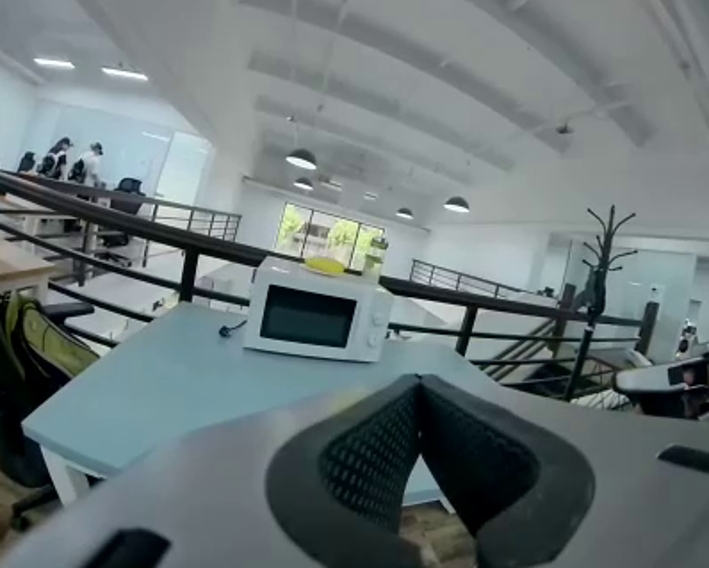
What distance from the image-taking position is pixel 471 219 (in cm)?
586.3

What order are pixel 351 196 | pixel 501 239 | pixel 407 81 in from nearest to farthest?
pixel 407 81 → pixel 501 239 → pixel 351 196

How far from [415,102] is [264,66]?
2704 mm

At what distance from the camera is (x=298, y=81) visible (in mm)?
3875

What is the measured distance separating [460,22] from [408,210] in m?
4.406

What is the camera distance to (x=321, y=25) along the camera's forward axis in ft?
8.196

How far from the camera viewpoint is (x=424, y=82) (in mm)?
3266

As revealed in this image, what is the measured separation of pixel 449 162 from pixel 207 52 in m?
5.203

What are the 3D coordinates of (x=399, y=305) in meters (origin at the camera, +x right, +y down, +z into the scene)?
(1.253, 0.616, 7.501)

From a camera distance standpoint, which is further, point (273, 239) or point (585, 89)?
point (273, 239)

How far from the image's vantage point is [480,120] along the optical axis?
12.291ft

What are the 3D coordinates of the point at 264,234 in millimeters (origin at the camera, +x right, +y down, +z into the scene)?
(-2309, -1221, 6814)

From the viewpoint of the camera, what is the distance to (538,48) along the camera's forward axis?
5.357 ft

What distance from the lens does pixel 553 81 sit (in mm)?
2140

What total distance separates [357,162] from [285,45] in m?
3.371

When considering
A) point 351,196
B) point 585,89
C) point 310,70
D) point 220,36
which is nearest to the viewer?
point 585,89

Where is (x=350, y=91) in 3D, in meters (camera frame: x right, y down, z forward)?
(-0.216, -3.350, 4.060)

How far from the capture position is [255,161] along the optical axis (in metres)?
6.479

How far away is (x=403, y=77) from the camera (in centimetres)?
331.3

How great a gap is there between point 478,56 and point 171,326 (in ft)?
12.683

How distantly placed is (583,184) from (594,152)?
61.6cm

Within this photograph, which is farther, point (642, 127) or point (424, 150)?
point (424, 150)

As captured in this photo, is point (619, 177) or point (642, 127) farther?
point (619, 177)
